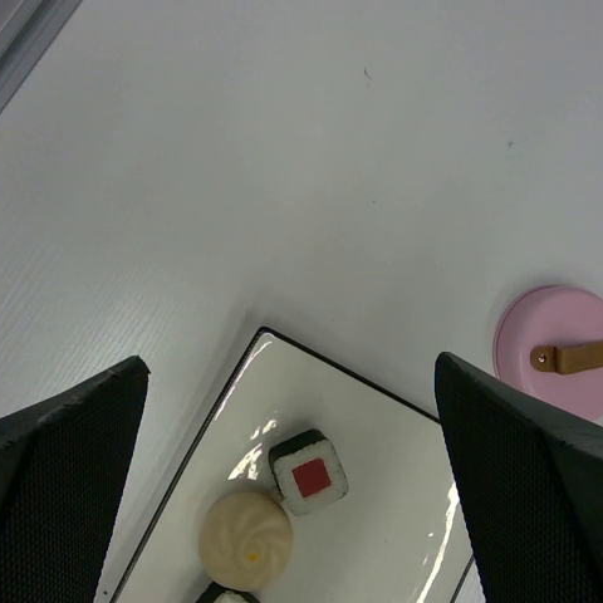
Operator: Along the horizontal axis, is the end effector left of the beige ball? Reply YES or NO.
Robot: NO
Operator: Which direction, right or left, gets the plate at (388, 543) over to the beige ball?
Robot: left
